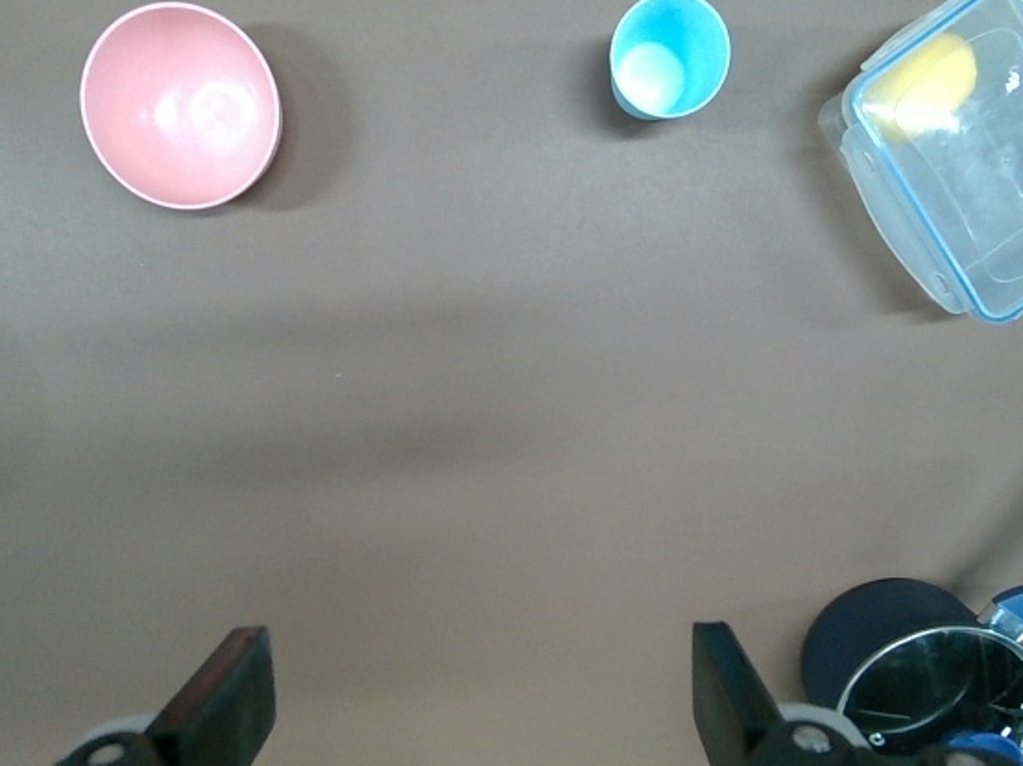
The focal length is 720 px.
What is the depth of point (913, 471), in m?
0.591
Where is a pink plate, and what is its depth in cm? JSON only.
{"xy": [181, 107], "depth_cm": 52.3}
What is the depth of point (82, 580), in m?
0.615
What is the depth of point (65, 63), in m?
0.527
